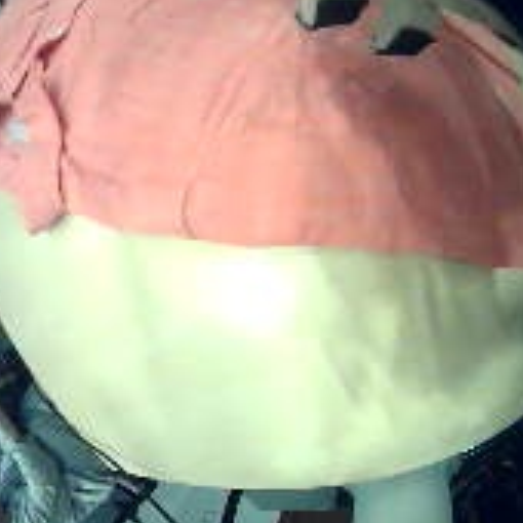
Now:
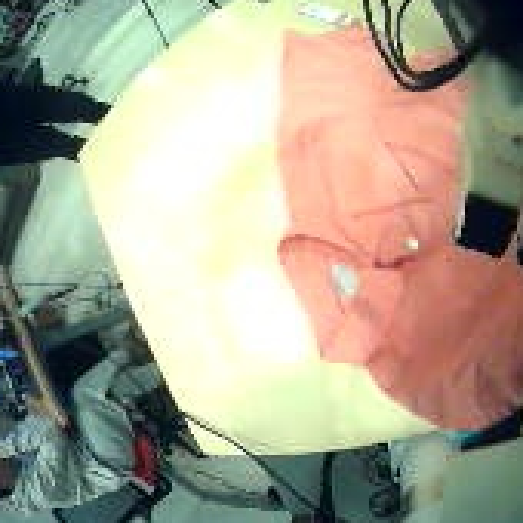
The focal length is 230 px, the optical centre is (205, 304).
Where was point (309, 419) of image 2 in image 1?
[186, 451]
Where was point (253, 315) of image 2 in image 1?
[59, 298]
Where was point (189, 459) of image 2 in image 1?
hidden
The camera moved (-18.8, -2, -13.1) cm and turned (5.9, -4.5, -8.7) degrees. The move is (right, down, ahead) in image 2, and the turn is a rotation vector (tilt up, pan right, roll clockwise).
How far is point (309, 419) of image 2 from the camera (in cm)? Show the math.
Same point in image 1: (186, 451)
Lens distortion: too large to triangulate
Estimated depth ≈ 31.8 cm
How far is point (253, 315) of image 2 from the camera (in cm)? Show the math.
Same point in image 1: (59, 298)
Lens distortion: too large to triangulate
Estimated depth ≈ 33.0 cm
